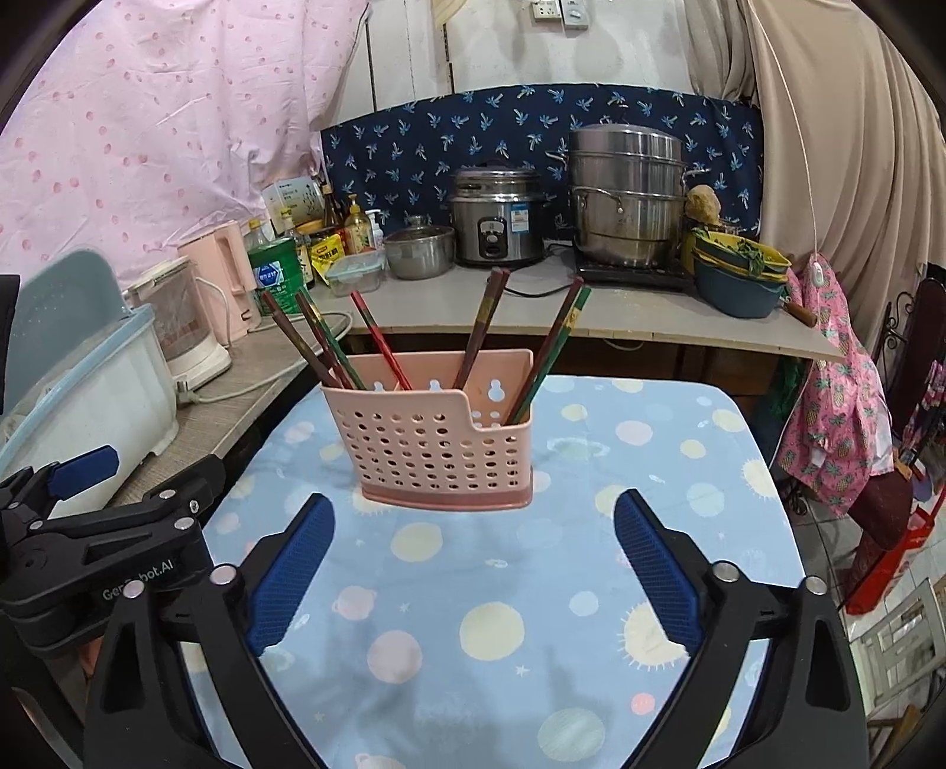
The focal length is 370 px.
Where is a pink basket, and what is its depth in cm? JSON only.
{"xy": [431, 449], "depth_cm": 31.9}
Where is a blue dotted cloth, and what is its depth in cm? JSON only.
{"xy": [444, 639], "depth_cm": 25.0}
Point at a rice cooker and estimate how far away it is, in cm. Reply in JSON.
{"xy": [497, 204], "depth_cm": 77.9}
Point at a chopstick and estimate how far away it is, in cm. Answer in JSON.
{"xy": [497, 276], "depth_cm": 23.2}
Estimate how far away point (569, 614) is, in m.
0.257
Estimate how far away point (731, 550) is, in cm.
26.8
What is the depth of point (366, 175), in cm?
104.4
